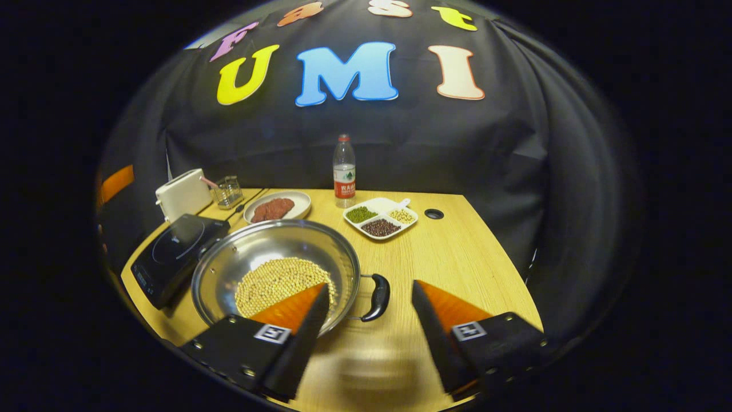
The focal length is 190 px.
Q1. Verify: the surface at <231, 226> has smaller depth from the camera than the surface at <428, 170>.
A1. yes

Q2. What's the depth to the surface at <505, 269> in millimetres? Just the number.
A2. 277

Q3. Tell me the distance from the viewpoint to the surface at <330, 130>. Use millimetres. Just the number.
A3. 552

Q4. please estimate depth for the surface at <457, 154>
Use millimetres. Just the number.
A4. 527

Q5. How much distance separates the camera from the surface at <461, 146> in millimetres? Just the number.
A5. 511

